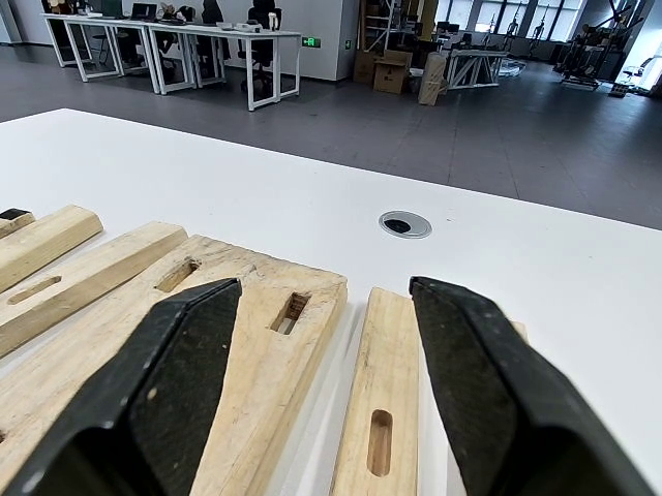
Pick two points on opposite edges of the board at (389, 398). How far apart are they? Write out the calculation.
Actual span ≈ 3.5 cm
Edges: (351, 391), (417, 403)
Span in pixels = √((417 - 351)² + (403 - 391)²) = 67 px
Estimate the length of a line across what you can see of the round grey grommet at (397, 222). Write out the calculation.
Actual span ≈ 5.9 cm
Edges: (379, 219), (431, 230)
Span in pixels = √((431 - 379)² + (230 - 219)²) = 53 px
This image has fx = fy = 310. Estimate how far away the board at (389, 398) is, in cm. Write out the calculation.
Depth = focal length × actual span / span in pixels = 310 × 3.5 / 67 = 16.2 cm
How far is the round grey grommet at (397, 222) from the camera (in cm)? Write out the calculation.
Depth = focal length × actual span / span in pixels = 310 × 5.9 / 53 = 34.5 cm
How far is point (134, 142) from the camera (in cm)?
48.9
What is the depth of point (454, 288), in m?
0.083
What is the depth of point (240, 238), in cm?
31.3
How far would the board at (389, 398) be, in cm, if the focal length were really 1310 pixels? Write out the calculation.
Depth = focal length × actual span / span in pixels = 1310 × 3.5 / 67 = 68.4 cm
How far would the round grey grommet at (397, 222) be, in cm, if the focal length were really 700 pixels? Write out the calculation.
Depth = focal length × actual span / span in pixels = 700 × 5.9 / 53 = 77.9 cm
